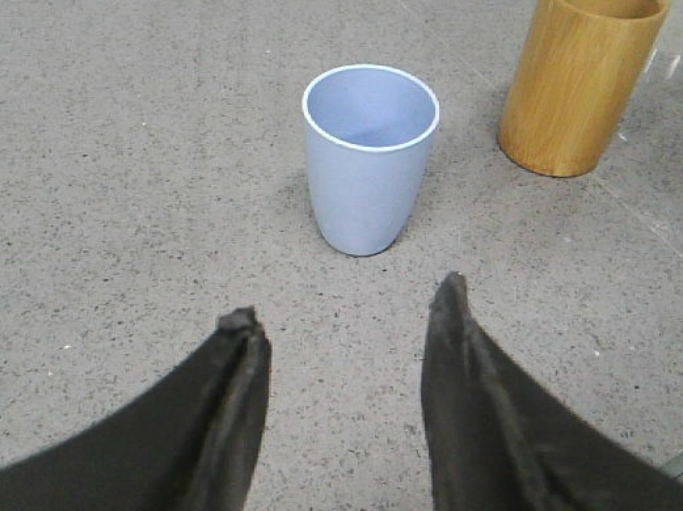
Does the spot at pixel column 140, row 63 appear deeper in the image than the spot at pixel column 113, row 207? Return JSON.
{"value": true}

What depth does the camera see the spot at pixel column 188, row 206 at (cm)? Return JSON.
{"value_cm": 44.7}

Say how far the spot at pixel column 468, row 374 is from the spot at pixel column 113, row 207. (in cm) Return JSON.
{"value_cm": 38.8}

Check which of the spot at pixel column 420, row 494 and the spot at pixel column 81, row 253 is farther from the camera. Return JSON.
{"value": "spot at pixel column 81, row 253"}

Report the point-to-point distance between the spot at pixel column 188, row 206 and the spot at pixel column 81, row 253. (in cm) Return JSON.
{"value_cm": 7.4}

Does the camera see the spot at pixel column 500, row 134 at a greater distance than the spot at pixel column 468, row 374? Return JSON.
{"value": true}

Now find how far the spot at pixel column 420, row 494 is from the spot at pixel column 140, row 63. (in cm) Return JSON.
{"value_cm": 41.8}

